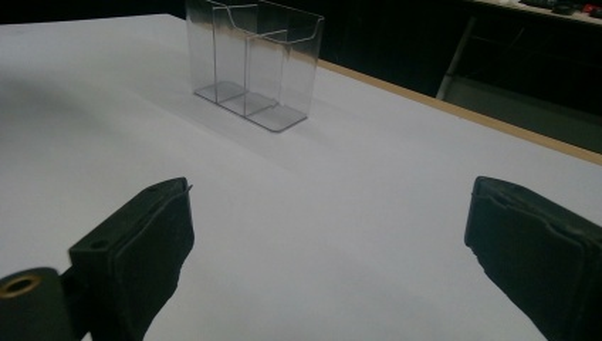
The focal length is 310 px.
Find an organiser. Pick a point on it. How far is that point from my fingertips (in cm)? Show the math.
Where the fingertips would meet: at (324, 188), depth: about 11.2 cm
Organiser: at (253, 39), depth: about 26.8 cm
Ahead = object depth - fingertip depth = 26.8 - 11.2 = 15.6 cm
Right of the fingertips: about -5.0 cm
Down from the fingertips: about -12.1 cm
Straight-line distance = sqrt(ahead^2 + right^2 + down^2) = sqrt(15.6^2 + (-5.0)^2 + (-12.1)^2) = 20.4 cm
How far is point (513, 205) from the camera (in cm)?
7.4
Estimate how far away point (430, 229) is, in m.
0.225
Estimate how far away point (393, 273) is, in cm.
18.9
